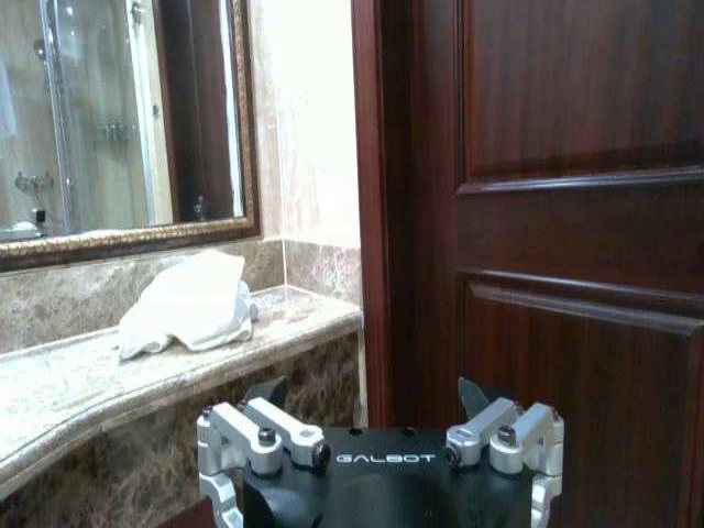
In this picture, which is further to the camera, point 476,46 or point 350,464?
point 476,46

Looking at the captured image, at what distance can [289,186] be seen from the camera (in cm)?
107.9

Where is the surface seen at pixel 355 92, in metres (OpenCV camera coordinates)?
(-0.009, -0.301, 0.820)

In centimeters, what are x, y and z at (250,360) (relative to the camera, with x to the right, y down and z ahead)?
(-20.8, 12.9, 68.2)

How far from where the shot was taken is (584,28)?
586mm

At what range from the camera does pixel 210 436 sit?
0.143m

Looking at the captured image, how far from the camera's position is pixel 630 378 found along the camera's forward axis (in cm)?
57.9

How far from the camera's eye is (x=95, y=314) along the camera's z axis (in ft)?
2.643

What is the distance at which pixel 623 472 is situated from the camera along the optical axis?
0.600 meters

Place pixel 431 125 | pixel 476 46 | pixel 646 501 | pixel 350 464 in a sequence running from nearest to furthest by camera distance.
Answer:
pixel 350 464
pixel 646 501
pixel 476 46
pixel 431 125

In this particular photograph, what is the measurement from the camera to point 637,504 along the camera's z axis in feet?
1.936

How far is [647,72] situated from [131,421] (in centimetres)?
88.1

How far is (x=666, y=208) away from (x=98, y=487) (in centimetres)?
90.5

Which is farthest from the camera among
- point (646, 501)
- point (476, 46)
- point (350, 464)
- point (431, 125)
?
point (431, 125)

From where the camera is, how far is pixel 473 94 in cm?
73.5

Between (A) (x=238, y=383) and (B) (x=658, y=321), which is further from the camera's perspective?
(A) (x=238, y=383)

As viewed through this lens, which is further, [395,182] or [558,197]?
[395,182]

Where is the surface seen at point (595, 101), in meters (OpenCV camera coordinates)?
(0.380, -0.203, 0.584)

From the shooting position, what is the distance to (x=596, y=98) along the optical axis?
58.3 cm

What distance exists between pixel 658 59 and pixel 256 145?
0.914 m

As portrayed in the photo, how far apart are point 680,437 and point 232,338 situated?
755 mm

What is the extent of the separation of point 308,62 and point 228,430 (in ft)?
3.178

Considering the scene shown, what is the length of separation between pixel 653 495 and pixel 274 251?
37.35 inches
